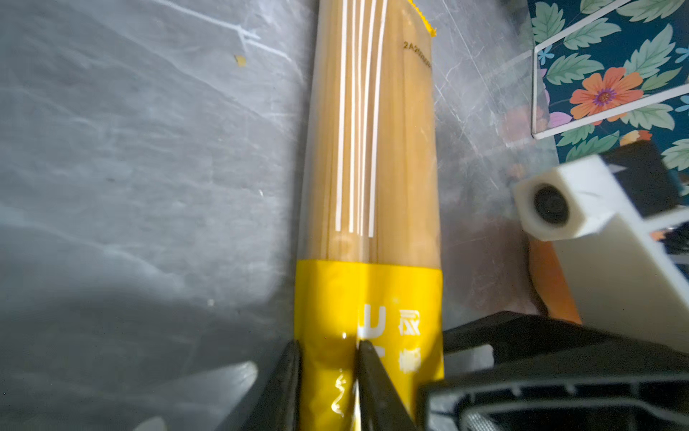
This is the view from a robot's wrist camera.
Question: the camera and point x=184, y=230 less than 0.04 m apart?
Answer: no

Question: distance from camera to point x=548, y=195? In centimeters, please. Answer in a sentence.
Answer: The range from the camera to point x=548, y=195 is 12.1 cm.

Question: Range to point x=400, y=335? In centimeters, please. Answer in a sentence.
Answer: Relative to the camera, point x=400, y=335 sits at a depth of 9.3 cm.

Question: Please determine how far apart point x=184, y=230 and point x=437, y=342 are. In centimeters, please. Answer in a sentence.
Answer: The distance from point x=184, y=230 to point x=437, y=342 is 10.7 cm.

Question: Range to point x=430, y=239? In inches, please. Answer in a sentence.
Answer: From where the picture was taken, point x=430, y=239 is about 4.2 in away.

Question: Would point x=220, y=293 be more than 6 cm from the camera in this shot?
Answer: yes

